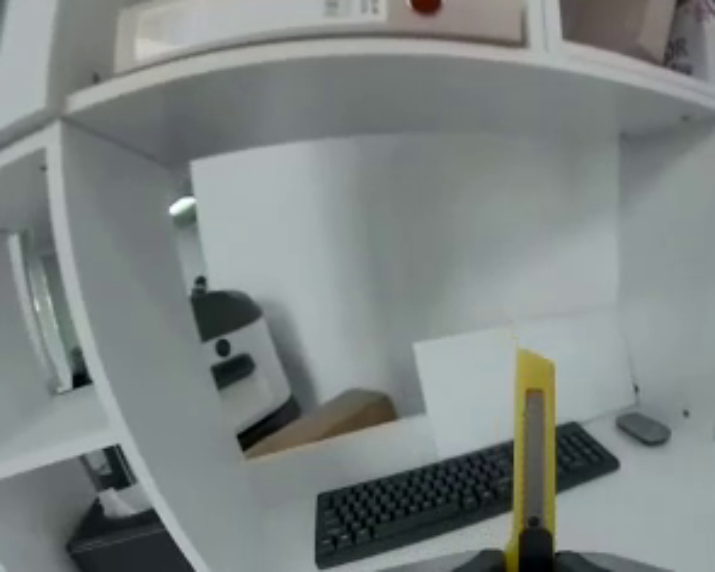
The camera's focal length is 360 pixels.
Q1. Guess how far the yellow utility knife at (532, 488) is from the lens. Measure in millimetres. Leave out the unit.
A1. 89

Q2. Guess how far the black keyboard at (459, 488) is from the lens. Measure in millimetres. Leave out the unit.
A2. 436

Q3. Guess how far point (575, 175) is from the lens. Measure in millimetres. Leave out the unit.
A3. 659

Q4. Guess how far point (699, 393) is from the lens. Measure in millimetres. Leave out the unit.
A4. 378

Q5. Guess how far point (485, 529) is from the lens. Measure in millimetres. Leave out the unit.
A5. 370

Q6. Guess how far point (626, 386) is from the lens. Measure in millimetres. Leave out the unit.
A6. 535

